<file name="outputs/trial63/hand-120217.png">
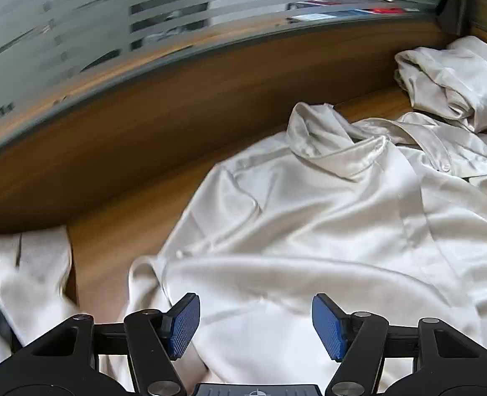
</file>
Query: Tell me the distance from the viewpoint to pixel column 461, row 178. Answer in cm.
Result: Depth: 28.6 cm.
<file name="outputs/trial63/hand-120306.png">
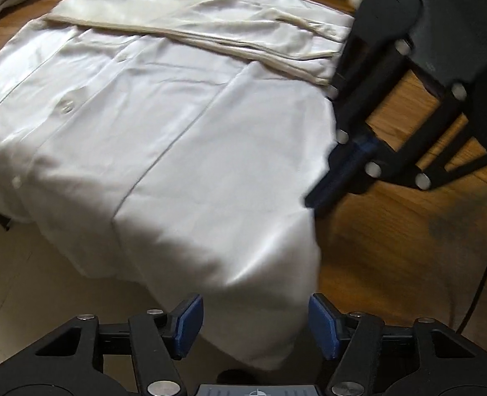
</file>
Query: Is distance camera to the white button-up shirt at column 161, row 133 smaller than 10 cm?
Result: no
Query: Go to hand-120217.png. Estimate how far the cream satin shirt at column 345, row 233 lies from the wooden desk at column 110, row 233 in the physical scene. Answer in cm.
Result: Around 24.3 cm, point to point.
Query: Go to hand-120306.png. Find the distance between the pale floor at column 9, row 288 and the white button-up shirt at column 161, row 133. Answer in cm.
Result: Straight line: 95.6 cm.
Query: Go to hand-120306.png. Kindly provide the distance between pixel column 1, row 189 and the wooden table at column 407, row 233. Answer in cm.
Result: Looks like 34.8 cm.
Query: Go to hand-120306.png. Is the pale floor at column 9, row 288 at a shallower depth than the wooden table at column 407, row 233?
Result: no
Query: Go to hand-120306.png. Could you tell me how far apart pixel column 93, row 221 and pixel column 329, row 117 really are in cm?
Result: 20.3 cm
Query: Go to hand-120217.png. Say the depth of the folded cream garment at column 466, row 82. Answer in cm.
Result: The camera is 35.3 cm from the folded cream garment at column 466, row 82.
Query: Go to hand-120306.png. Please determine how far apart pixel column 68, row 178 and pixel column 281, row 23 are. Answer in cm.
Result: Around 30.1 cm.
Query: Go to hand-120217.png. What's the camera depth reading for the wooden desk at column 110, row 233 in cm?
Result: That's 32.4 cm.
